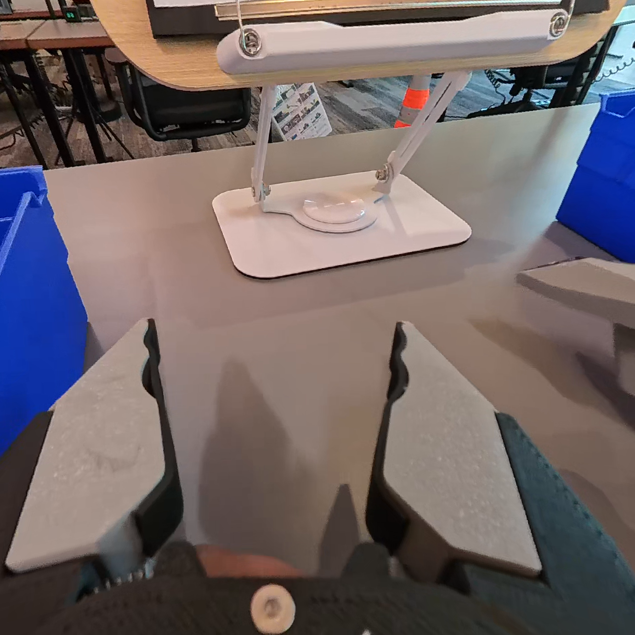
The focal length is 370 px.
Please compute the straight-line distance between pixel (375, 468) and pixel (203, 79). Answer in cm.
23.4 cm
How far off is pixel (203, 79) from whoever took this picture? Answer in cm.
21.9 cm
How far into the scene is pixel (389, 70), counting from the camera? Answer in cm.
25.3 cm
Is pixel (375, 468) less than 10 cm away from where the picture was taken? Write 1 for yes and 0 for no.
1
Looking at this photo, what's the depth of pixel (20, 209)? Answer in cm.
16.3 cm
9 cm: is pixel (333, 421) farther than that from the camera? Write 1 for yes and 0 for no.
1
